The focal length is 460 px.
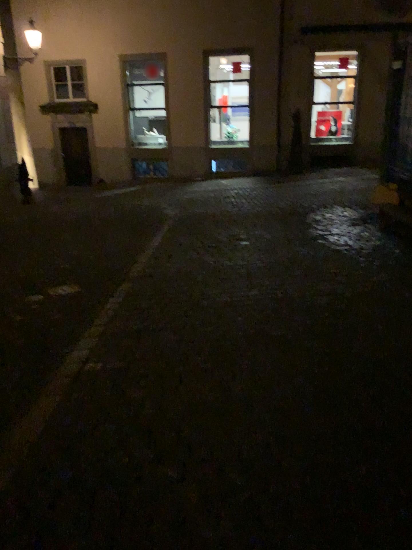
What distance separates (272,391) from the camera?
2660 millimetres

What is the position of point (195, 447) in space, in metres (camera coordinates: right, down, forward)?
(-0.05, 0.87, 2.22)

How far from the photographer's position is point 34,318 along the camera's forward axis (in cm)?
406

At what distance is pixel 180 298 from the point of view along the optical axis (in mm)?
4402

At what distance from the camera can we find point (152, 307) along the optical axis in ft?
13.9

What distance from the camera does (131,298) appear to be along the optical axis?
451cm

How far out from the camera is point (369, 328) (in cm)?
341

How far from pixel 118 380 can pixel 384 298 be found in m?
2.41

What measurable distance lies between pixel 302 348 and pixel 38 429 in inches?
69.2

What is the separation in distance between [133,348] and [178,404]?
2.97 ft

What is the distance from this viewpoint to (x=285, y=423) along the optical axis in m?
2.36

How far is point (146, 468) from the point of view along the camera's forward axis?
81.5 inches

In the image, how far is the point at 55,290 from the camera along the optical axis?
188 inches

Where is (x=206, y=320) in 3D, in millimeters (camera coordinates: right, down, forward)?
(8, 428, 3830)

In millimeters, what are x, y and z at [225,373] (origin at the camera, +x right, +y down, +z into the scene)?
(129, 668, 2912)
